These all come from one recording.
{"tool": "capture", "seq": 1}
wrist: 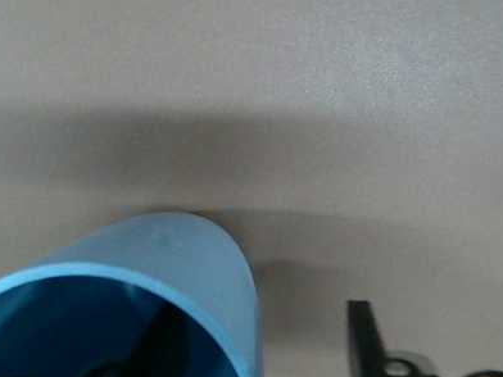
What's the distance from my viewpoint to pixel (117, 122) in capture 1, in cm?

20.2

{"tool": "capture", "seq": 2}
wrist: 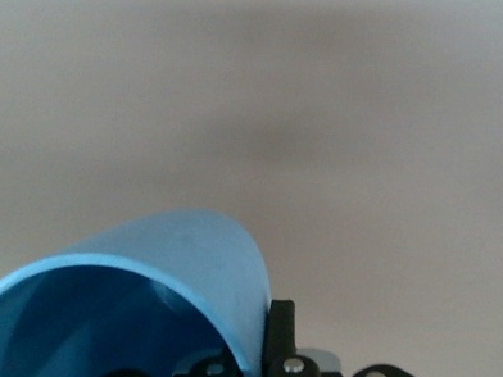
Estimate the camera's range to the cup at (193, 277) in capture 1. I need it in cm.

12.8

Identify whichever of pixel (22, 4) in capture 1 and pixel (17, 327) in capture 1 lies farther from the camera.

pixel (22, 4) in capture 1

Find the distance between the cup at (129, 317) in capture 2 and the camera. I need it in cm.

20.3

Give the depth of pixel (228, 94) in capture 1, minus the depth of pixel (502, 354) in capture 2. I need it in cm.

-22.4

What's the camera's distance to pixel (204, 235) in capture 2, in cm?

18.0

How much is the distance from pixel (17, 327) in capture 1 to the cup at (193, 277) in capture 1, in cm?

6.0

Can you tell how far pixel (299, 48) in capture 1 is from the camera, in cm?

19.1

